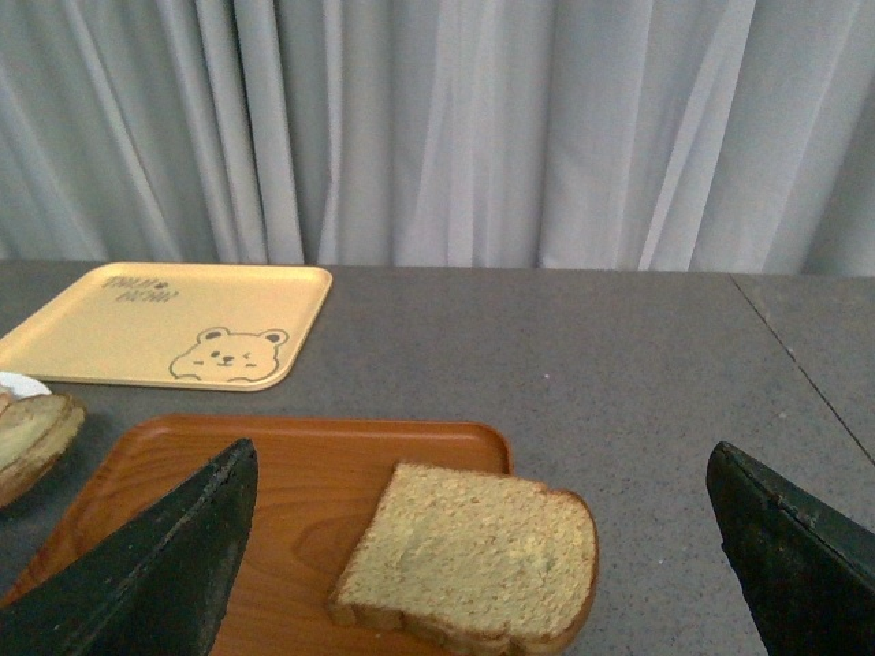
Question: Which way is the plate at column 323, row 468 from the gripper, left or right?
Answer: Easy: left.

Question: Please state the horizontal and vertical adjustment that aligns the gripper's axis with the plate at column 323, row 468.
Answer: It's 9.8 cm left and 23.2 cm down in the gripper's frame.

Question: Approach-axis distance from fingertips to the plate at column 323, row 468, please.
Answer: Around 23.8 cm forward.

